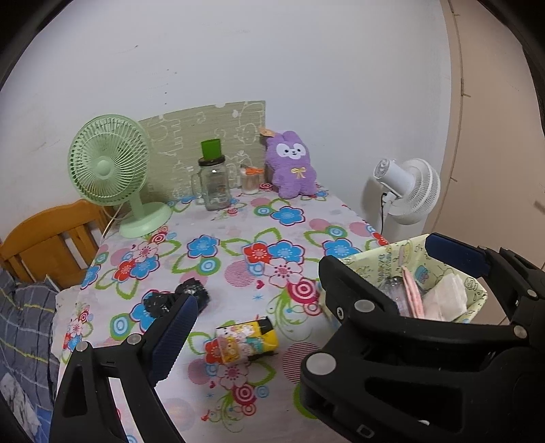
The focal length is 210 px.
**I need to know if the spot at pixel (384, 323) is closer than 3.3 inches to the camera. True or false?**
True

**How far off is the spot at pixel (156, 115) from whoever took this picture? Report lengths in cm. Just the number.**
46.2

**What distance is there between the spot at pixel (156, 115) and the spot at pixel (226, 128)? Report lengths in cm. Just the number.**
22.4

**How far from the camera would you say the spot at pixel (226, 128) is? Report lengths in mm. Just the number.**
562

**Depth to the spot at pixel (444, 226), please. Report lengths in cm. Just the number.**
96.6

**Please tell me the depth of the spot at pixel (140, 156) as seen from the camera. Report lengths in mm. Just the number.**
352

